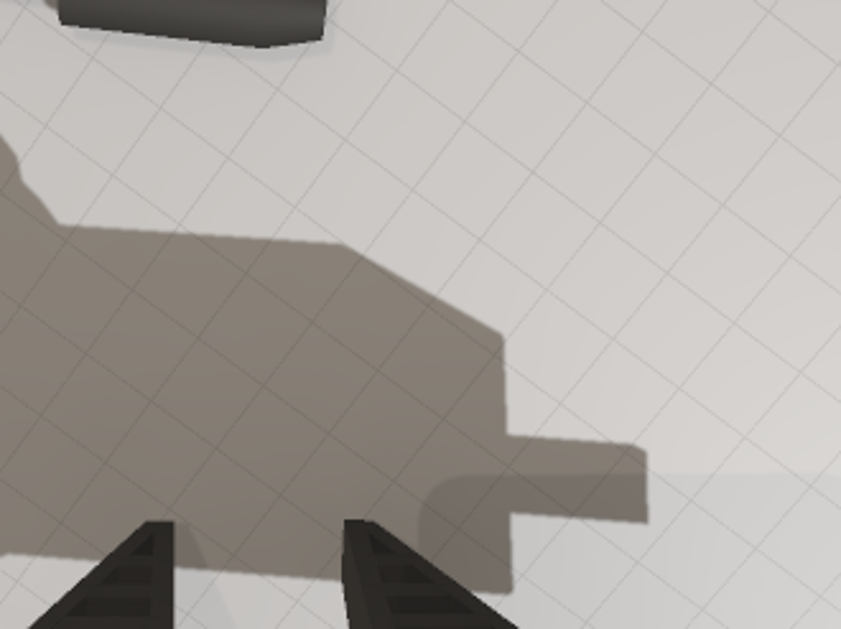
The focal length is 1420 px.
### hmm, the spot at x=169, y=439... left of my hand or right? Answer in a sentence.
Relative to the end effector, the spot at x=169, y=439 falls on the left.

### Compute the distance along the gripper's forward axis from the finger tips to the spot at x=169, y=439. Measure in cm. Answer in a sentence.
In the gripper's forward direction, the gap from the tips to the spot at x=169, y=439 measures 0.9 cm.

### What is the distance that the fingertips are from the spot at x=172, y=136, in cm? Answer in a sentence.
The Euclidean distance from the gripper fingertips to the spot at x=172, y=136 is 5.5 cm.

